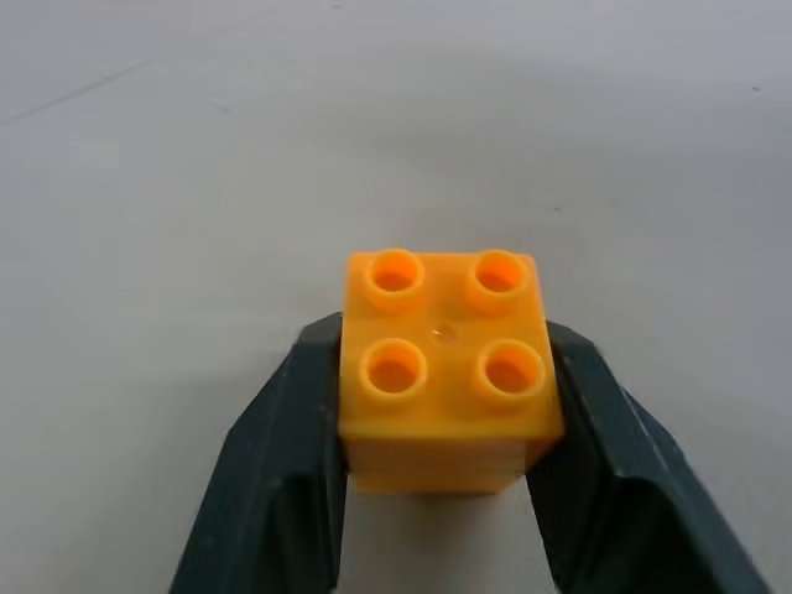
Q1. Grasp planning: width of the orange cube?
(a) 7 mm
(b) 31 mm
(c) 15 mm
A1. (b) 31 mm

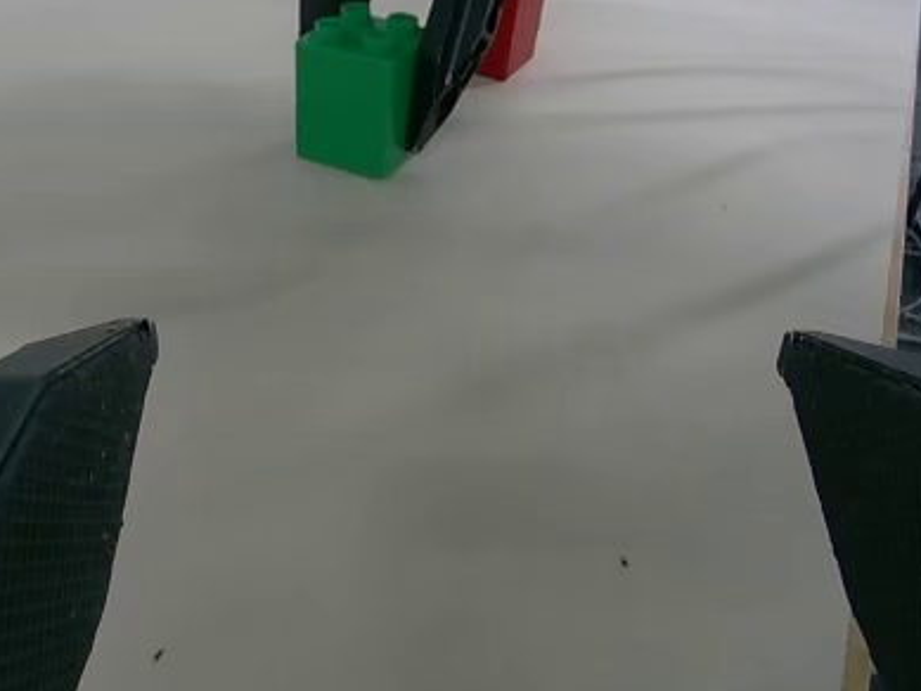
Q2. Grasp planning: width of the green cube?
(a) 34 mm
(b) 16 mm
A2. (a) 34 mm

